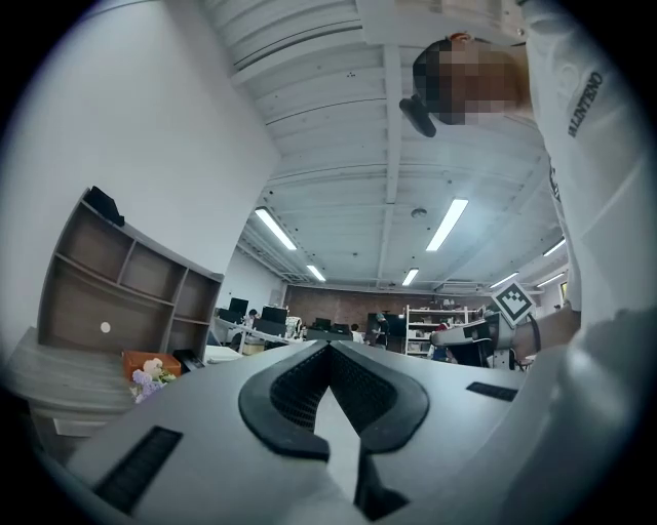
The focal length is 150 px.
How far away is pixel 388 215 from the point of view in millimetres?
2079

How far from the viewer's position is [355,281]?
504.5 centimetres

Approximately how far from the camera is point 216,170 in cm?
87.9

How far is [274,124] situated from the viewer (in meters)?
1.292

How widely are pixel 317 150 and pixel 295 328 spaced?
3689mm

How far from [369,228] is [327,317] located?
339.7 centimetres

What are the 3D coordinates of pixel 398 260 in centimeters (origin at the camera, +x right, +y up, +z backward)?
(188.0, 2.4, -375.1)

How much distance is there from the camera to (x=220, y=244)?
1000mm

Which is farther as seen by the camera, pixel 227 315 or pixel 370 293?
pixel 370 293

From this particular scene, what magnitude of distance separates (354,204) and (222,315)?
375.6 centimetres

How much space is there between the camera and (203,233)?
863mm

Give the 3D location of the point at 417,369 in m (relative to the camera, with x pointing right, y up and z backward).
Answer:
(0.042, -0.050, -0.057)

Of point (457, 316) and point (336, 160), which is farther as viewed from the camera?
point (457, 316)

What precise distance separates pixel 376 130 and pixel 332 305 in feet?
15.712

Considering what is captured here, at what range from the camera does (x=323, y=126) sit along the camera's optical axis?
50.51 inches

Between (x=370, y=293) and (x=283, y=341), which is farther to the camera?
(x=370, y=293)

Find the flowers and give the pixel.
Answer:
[150,378]

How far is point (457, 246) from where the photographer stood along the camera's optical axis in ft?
8.769
